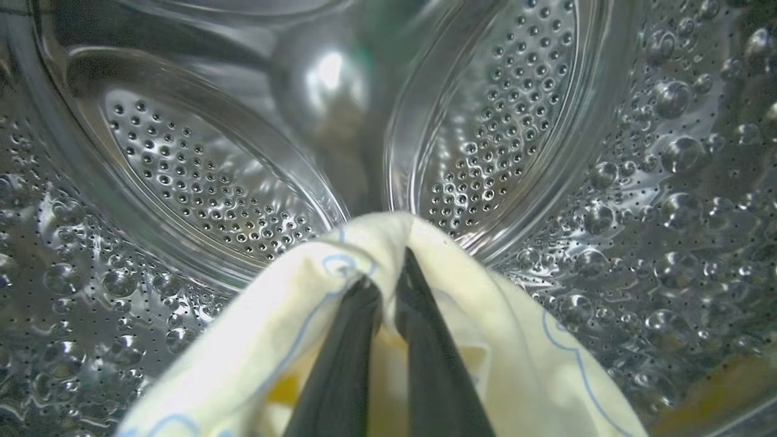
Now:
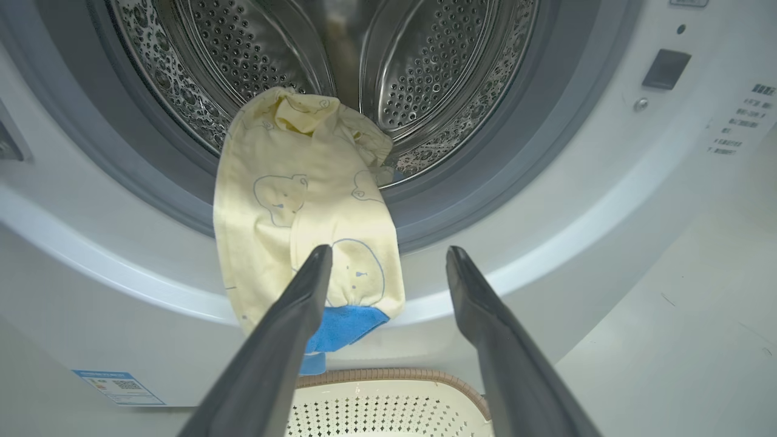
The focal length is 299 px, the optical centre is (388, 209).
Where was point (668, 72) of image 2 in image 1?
out of view
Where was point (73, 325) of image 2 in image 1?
out of view
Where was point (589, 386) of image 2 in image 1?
out of view
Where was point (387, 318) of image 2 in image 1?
out of view
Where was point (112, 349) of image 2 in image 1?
out of view
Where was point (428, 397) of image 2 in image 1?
out of view
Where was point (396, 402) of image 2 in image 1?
out of view
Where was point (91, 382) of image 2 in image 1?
out of view
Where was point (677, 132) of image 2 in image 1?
out of view
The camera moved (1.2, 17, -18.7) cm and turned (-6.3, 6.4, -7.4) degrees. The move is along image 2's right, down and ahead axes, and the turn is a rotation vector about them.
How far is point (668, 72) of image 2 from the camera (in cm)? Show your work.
Match in image 1: out of view, so can't triangulate
Depth by eye ~ 17.3 cm
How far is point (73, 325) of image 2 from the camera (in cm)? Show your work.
Match in image 1: out of view, so can't triangulate
Depth by eye ~ 25.0 cm
